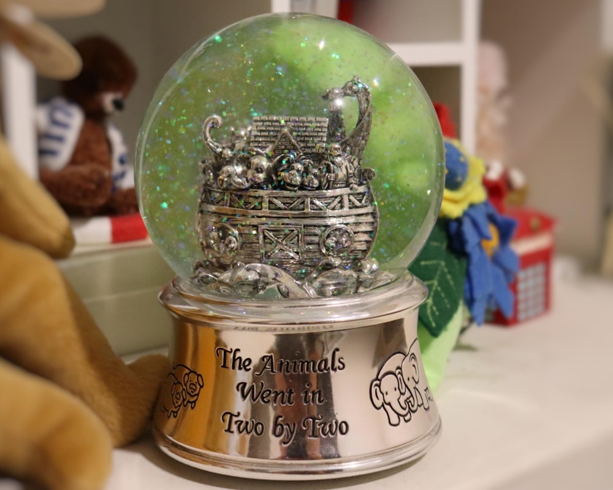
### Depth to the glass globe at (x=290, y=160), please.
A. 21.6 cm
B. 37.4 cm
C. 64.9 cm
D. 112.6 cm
B.

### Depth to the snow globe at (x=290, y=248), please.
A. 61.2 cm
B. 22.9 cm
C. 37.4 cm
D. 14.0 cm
C.

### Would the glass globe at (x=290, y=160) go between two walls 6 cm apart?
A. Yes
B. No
B.

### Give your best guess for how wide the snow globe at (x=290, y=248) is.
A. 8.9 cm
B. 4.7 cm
A.

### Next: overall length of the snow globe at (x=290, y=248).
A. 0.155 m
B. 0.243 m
A.

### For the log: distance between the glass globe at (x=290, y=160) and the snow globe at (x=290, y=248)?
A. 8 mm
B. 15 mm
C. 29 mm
C.

